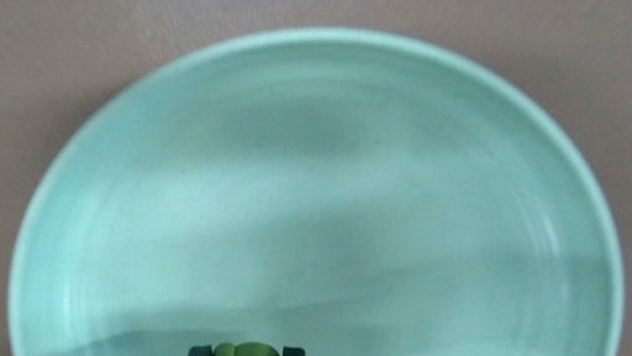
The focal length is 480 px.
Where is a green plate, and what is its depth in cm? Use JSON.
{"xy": [351, 202], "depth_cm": 16.4}
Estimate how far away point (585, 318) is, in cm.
15.7
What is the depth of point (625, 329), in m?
0.181
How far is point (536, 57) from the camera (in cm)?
15.4
